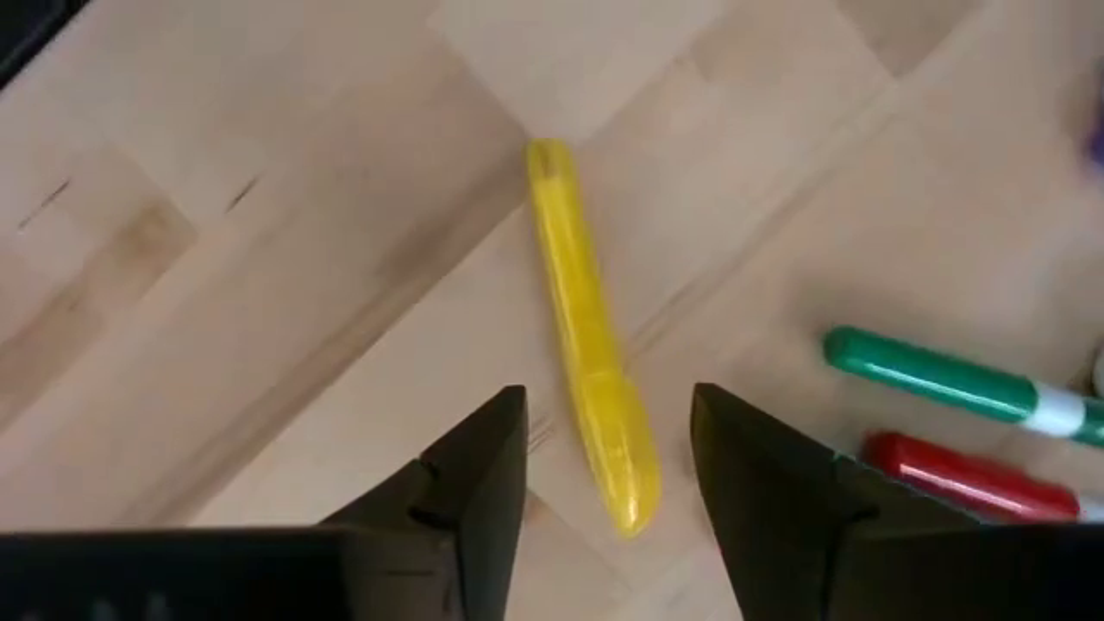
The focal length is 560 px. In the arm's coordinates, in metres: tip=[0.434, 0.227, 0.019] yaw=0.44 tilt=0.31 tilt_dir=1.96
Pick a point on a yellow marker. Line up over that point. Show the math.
Yellow marker: pixel (592, 361)
Where the gripper would land: (602, 394)
Error right in the image ≈ -0.002 m
Error up in the image ≈ 0.008 m
Image right, in the arm's axes = (cos(yaw), sin(yaw)) = (cos(0.44), sin(0.44)) = (0.905, 0.426)
Image up, in the arm's axes = (-sin(yaw), cos(yaw)) = (-0.426, 0.905)
Move = error right · image right + error up · image up = -0.002 · (0.905, 0.426) + 0.008 · (-0.426, 0.905) = (-0.005, 0.006) m
New position = tip + move = (0.434, 0.227) + (-0.005, 0.006) = (0.429, 0.233) m
Distance to move = √((-0.005)² + 0.006²) = 0.008 m
Lined up already (within 0.02 m)? 0.008 < 0.02, so yes
